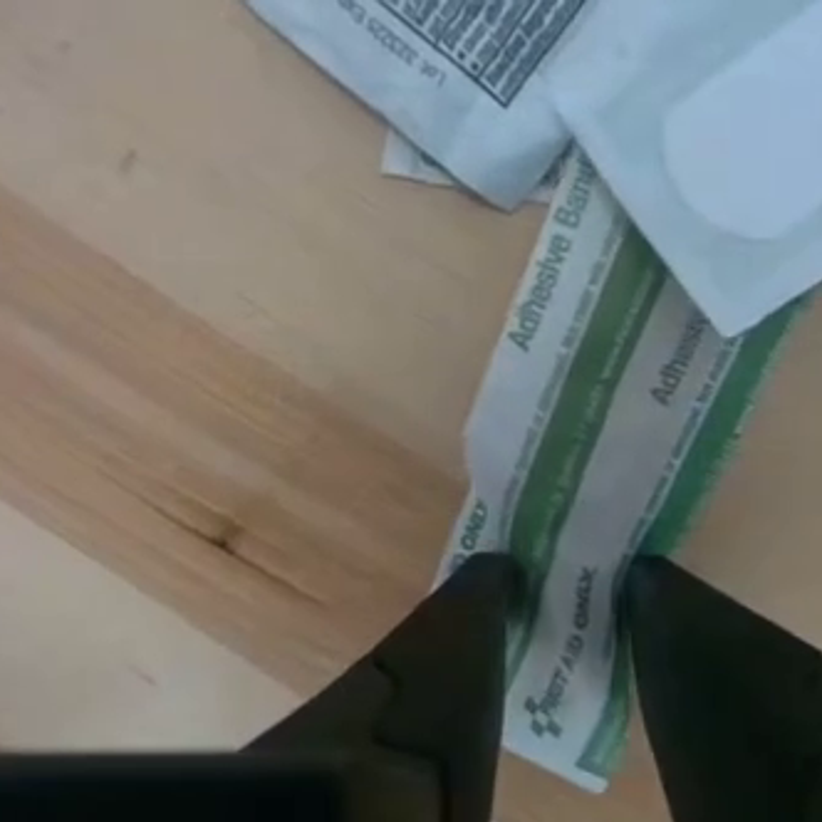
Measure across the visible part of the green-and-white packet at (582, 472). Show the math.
Actual span ≈ 2.7 cm
Edges: (468, 428), (693, 516)
Span in the image = sqrt((693 - 468)^2 + (516 - 428)^2) = 242 px
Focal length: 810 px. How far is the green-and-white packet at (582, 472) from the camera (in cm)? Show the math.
Distance = focal length * actual span / span in the image = 810 * 2.7 / 242 = 9.0 cm
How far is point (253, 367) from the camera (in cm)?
8.6
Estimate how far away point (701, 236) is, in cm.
7.9
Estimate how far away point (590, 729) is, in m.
0.10
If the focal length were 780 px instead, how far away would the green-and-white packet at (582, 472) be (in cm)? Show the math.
Distance = focal length * actual span / span in the image = 780 * 2.7 / 242 = 8.7 cm
